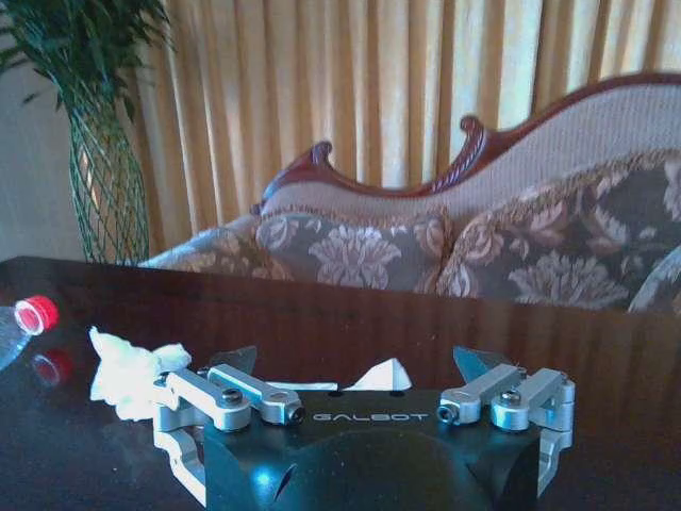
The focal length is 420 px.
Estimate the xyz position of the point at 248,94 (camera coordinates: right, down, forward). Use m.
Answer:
(-0.475, -0.885, 2.240)

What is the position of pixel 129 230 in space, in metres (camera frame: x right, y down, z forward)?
(-1.049, -0.140, 2.098)

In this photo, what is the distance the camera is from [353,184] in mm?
1685

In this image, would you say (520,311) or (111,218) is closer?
(520,311)

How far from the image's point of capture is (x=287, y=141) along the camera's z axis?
2259 mm

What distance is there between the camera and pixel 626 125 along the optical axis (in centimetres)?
128.3

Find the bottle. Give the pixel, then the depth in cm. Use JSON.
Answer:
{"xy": [21, 325], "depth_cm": 35.9}

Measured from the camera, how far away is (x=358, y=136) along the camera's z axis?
83.78 inches

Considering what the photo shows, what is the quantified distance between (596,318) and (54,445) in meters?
0.45

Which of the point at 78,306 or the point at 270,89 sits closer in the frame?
the point at 78,306

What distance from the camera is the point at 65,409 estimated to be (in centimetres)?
30.0

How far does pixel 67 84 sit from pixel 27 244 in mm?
1125

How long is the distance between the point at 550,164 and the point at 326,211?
30.64 inches

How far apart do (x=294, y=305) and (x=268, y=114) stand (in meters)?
2.00

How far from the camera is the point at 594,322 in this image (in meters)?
0.39

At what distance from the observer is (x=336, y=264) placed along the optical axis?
4.768 ft

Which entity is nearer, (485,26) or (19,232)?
(485,26)

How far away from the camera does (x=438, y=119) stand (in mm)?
1987
